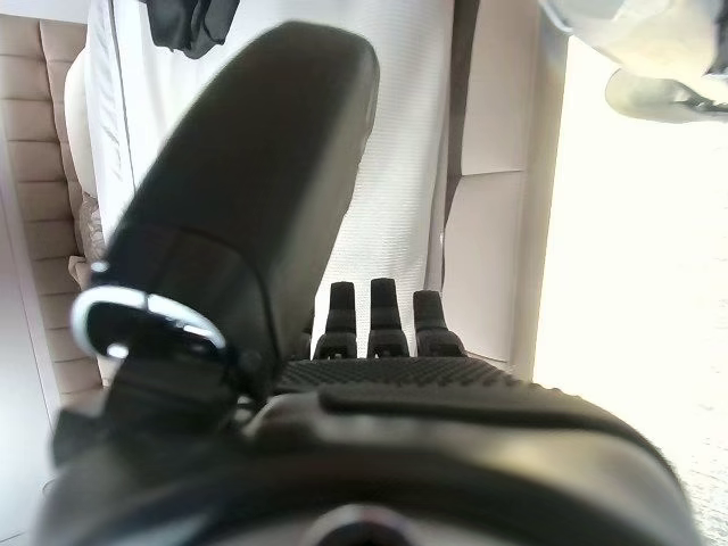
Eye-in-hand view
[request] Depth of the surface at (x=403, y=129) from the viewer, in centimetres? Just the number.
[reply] 36.2
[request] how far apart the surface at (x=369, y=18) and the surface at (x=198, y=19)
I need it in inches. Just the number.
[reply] 7.9
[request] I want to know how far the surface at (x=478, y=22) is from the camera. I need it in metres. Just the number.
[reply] 0.349
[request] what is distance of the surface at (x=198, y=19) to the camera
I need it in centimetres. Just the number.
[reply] 39.4
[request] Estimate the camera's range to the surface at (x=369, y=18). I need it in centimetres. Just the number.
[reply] 33.5
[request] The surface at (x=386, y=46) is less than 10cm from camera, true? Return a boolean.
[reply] false
